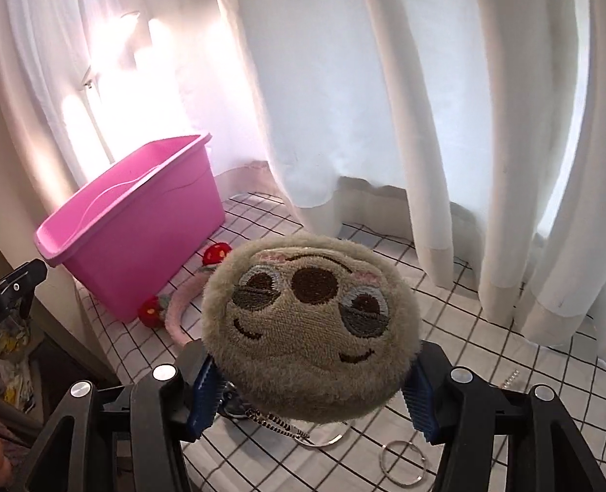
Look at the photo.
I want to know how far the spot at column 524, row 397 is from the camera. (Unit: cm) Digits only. 6.2
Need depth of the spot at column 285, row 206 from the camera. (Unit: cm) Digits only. 60.0
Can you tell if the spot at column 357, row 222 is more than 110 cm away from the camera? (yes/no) no
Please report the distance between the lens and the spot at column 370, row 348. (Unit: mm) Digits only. 79
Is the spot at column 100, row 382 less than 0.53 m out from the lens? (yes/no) no
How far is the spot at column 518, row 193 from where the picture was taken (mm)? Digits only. 206
